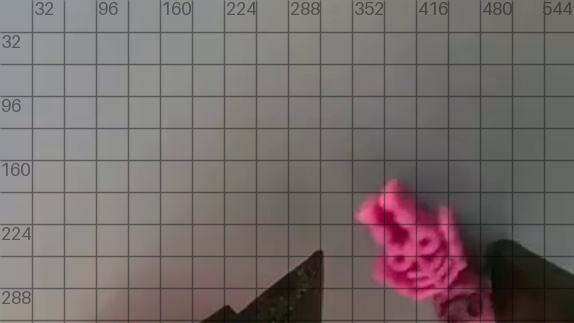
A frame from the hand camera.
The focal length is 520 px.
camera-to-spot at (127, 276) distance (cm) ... 13
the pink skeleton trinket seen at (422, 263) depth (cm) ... 10
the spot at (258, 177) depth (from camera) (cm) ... 12
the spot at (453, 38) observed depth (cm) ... 10
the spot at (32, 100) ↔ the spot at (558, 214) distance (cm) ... 12
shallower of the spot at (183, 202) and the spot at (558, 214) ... spot at (558, 214)
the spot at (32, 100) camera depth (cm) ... 13
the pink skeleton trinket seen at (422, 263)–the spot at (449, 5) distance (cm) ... 5
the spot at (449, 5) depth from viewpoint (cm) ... 10
